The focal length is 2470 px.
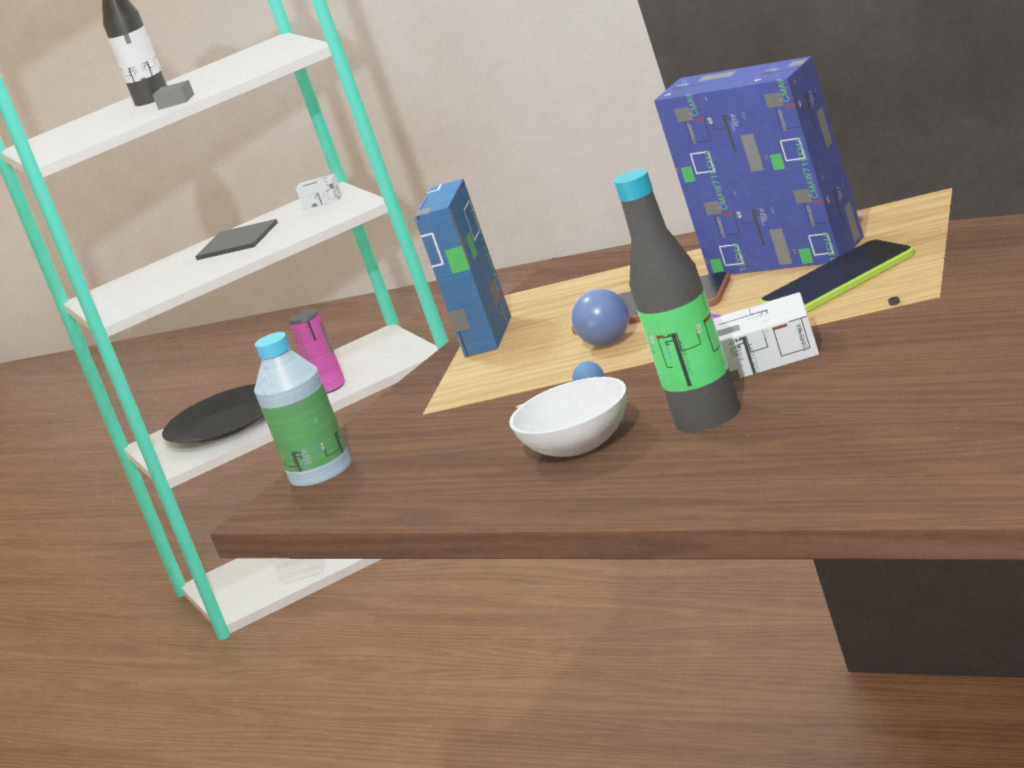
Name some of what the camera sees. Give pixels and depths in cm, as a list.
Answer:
- box (760,167): 241.9 cm
- bottle (299,414): 231.0 cm

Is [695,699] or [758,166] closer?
[758,166]

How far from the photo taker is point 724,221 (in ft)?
8.099

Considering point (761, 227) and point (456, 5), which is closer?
point (761, 227)

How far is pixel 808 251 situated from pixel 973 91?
0.407 metres

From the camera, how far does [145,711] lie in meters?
3.817

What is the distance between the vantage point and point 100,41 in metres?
5.405

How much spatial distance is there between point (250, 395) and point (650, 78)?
4.287 feet

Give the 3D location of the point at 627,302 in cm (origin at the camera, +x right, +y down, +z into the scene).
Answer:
(11.7, -8.2, 249.4)

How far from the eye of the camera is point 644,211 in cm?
209.3

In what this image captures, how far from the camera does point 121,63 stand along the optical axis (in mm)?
3879

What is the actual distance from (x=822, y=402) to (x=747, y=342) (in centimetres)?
12.4

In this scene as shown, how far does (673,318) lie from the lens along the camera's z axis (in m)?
2.111

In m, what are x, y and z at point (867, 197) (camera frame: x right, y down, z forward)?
(0.412, -0.216, 2.865)

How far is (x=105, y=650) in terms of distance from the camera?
4.088 metres

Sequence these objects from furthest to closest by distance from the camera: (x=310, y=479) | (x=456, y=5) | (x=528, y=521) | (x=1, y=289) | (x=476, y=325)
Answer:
(x=1, y=289), (x=456, y=5), (x=476, y=325), (x=310, y=479), (x=528, y=521)

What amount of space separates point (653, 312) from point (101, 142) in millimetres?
1815

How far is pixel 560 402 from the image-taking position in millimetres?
2247
